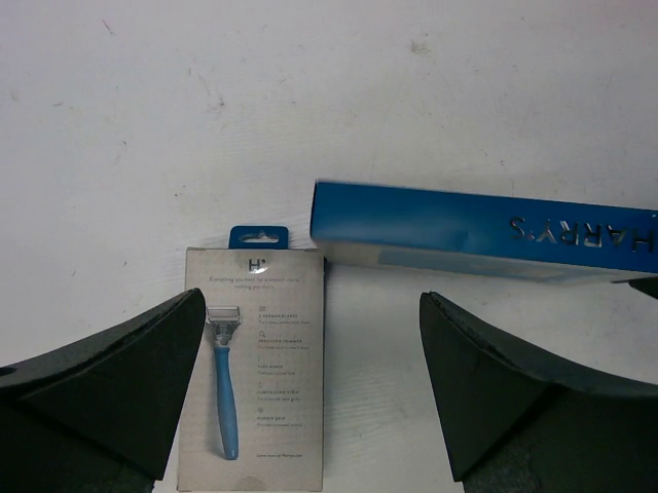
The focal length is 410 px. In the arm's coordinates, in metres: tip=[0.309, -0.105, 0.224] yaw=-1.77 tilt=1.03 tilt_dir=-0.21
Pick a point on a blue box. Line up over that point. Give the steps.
Blue box: at (364, 225)
Where the gripper would land: (317, 303)
Offset right in the picture ≈ 0.026 m
Offset up in the picture ≈ 0.042 m
Picture right, in the arm's axes = (cos(yaw), sin(yaw)) = (cos(-1.77), sin(-1.77)) = (-0.198, -0.980)
Picture up, in the arm's axes = (-sin(yaw), cos(yaw)) = (0.980, -0.198)
Move = offset right * picture right + offset up * picture up = 0.026 * (-0.198, -0.980) + 0.042 * (0.980, -0.198) = (0.036, -0.034) m
Goal = tip + move = (0.309, -0.105) + (0.036, -0.034) = (0.345, -0.139) m
Distance to move = sqrt(0.036^2 + (-0.034)^2) = 0.050 m
Lined up already (within 0.02 m)? 0.050 >= 0.02, so no
